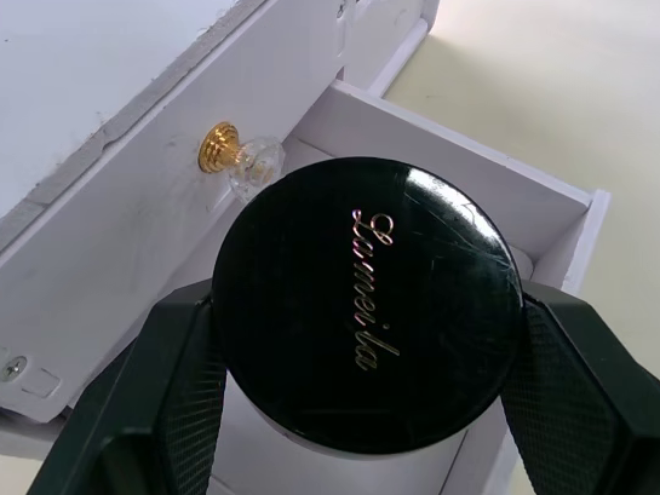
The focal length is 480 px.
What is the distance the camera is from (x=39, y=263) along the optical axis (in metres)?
0.086

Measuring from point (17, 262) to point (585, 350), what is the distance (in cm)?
9.2

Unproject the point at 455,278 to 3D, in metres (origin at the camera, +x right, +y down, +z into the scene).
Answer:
(0.020, 0.005, 0.076)

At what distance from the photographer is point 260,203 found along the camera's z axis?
8.1 cm

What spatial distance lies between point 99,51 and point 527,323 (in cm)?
10.3

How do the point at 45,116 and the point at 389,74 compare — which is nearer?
the point at 45,116

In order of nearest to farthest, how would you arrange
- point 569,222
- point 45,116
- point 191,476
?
point 191,476 < point 45,116 < point 569,222

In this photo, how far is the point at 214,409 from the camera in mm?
78

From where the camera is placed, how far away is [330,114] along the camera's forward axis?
0.191 meters

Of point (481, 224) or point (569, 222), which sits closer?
point (481, 224)

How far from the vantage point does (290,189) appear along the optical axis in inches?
3.20

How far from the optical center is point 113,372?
6.3cm

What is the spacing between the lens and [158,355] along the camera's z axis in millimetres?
66

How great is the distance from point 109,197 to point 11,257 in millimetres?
21

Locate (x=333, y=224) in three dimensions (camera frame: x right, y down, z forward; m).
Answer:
(0.001, -0.004, 0.079)

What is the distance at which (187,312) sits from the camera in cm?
7.5

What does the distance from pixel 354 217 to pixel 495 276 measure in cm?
2.4
